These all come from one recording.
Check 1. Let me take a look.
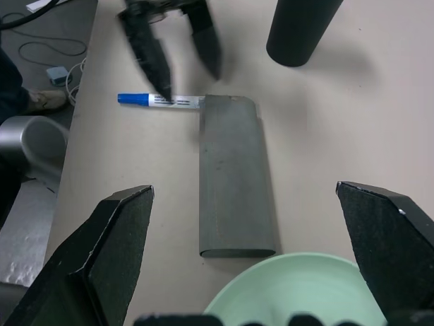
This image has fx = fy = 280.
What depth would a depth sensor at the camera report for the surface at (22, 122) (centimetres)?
approx. 34.3 cm
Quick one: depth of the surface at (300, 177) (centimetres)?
approx. 24.8 cm
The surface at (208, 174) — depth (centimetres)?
approx. 23.1 cm
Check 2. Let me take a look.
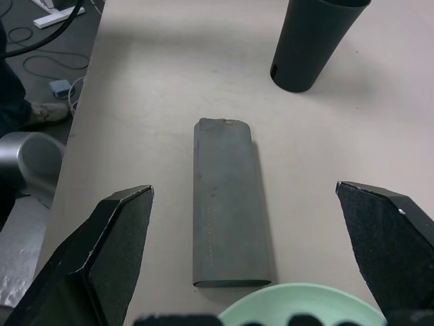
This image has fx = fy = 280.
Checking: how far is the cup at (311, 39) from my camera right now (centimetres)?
approx. 28.3 cm
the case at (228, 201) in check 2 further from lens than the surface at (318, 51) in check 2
no
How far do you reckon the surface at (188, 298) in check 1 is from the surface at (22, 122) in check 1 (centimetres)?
approx. 30.8 cm
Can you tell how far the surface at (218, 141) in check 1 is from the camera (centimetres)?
approx. 24.7 cm
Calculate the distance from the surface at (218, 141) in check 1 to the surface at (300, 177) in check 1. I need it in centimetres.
approx. 7.9 cm
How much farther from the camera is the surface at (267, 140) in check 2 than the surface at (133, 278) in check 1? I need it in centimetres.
19.2 cm
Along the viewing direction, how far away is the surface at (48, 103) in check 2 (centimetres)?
approx. 107.5 cm
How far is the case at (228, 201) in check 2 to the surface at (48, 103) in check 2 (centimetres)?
approx. 111.7 cm
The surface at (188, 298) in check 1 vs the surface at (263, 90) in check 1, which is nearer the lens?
the surface at (188, 298) in check 1
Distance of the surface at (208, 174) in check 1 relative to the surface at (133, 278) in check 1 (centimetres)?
approx. 15.1 cm
